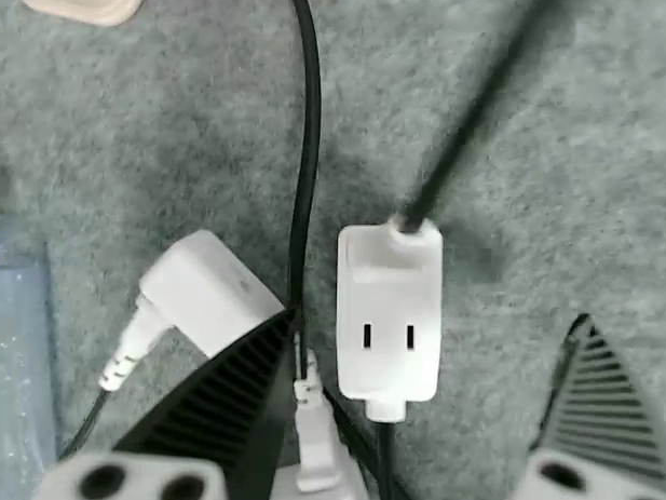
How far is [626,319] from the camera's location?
134 mm

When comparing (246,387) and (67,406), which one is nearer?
(246,387)

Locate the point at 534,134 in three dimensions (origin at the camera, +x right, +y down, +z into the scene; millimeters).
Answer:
(58, -33, 139)

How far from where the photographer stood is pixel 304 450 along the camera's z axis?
13.9 centimetres

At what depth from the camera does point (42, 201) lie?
208 millimetres

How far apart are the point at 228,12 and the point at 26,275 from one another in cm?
13.9

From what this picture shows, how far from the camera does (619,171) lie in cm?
13.3

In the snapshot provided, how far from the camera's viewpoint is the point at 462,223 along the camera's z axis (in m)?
0.15

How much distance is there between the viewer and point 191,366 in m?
0.19

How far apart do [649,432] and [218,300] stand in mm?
105

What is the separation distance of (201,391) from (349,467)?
7.2cm

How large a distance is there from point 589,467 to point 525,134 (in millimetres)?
96

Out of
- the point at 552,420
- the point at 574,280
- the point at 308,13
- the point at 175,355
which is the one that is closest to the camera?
the point at 552,420

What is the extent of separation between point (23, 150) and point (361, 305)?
0.565ft

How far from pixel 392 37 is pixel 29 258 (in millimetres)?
176

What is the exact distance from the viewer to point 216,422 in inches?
3.56

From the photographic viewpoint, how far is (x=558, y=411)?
87 millimetres

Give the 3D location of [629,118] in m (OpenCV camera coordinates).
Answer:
(0.080, -0.035, 0.131)

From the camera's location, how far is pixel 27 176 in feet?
0.69

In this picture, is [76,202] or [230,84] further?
[76,202]

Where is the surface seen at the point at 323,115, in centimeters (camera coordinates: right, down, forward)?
(-0.3, -4.5, 16.2)

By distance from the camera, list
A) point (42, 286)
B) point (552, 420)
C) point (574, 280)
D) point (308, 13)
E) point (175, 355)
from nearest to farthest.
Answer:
point (552, 420)
point (574, 280)
point (308, 13)
point (175, 355)
point (42, 286)

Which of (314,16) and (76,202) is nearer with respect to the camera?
(314,16)
